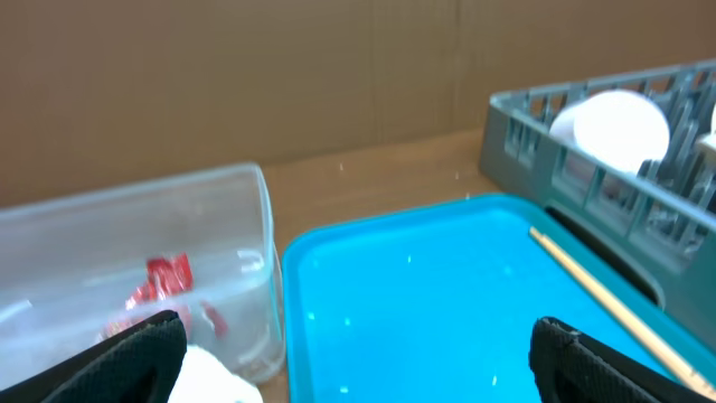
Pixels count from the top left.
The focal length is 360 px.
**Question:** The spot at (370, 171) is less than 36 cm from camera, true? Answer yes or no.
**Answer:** no

